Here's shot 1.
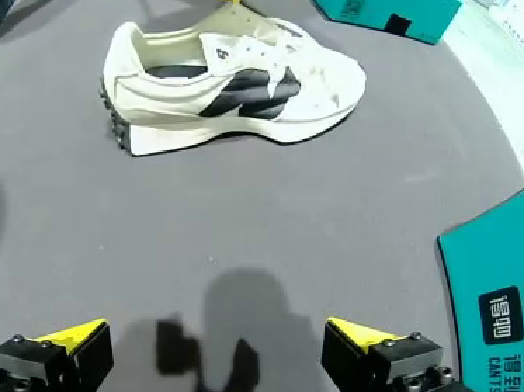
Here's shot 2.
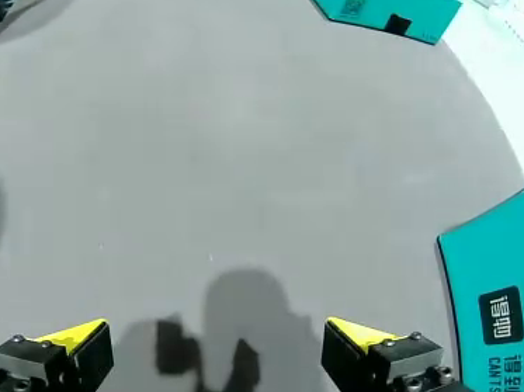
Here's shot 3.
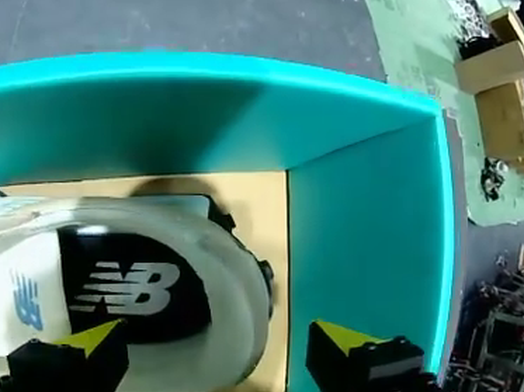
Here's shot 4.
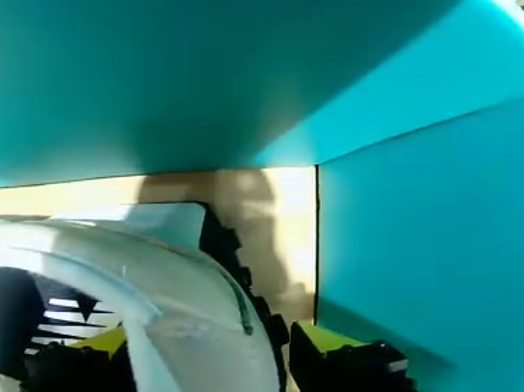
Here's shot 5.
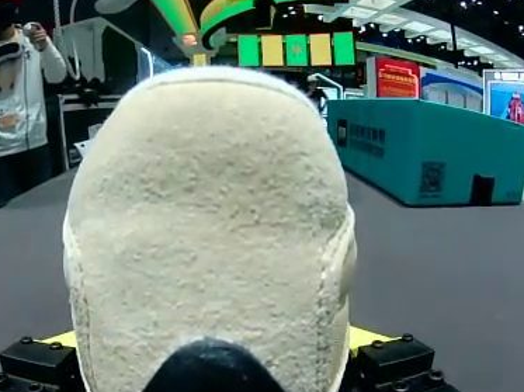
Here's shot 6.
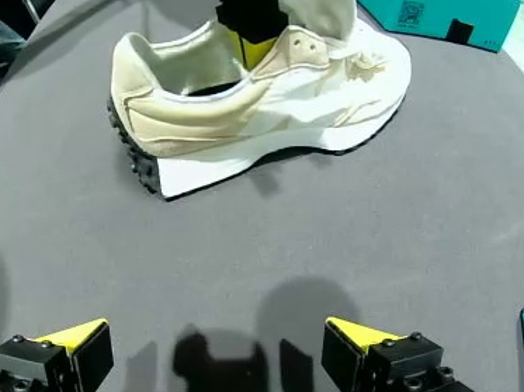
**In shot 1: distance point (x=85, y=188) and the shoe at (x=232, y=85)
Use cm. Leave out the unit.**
16.9

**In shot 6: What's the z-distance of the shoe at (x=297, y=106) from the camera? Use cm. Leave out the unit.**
20.1

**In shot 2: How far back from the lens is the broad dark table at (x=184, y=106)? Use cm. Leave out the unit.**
31.3

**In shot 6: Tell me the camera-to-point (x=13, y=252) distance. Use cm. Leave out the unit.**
20.3

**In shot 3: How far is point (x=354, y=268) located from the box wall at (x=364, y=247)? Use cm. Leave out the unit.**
1.4

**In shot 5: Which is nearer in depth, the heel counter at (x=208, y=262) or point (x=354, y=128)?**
heel counter at (x=208, y=262)

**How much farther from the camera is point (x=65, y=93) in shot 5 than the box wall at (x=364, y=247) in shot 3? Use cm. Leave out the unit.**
151.0

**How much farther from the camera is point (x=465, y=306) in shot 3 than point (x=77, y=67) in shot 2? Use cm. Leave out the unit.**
124.3

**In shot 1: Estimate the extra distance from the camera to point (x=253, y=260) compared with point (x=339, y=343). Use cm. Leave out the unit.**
15.8

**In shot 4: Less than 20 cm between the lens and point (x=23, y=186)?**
yes

